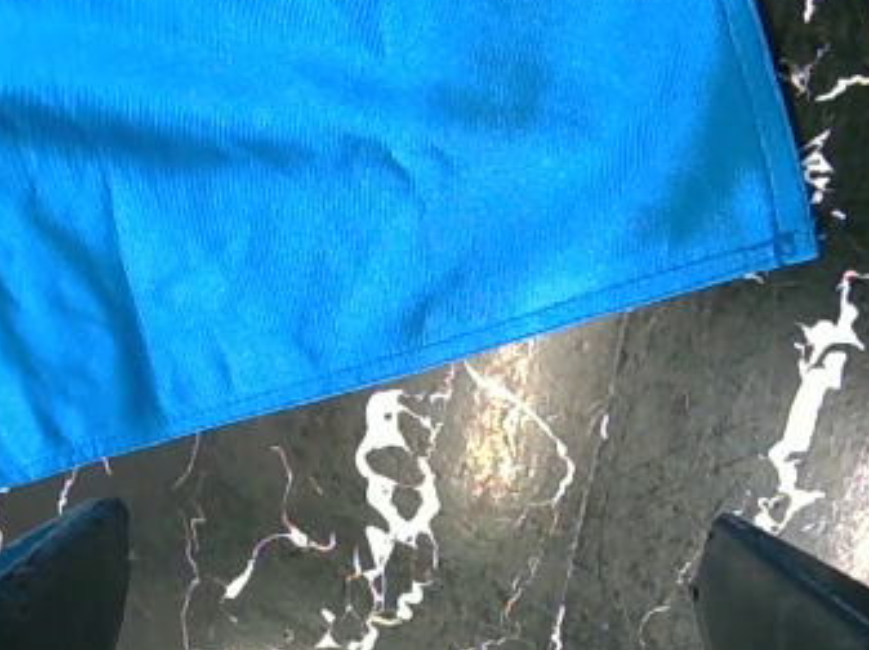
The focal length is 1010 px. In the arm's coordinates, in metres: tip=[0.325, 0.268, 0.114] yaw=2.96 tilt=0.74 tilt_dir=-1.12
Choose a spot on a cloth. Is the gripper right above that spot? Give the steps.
Cloth: at (45, 125)
Going straight down, the gripper lands at: (612, 376)
Error right in the picture ≈ -0.169 m
Error up in the picture ≈ 0.056 m
Picture right, in the arm's axes = (cos(yaw), sin(yaw)) = (cos(2.96), sin(2.96)) = (-0.984, 0.181)
Picture up, in the arm's axes = (-sin(yaw), cos(yaw)) = (-0.181, -0.984)
Move = error right × picture right + error up × picture up = -0.169 × (-0.984, 0.181) + 0.056 × (-0.181, -0.984) = (0.156, -0.086) m
New position = tip + move = (0.325, 0.268) + (0.156, -0.086) = (0.481, 0.182) m
Distance to move = √(0.156² + (-0.086)²) = 0.178 m
Lined up (within 0.02 m)? 0.178 ≥ 0.02, so no
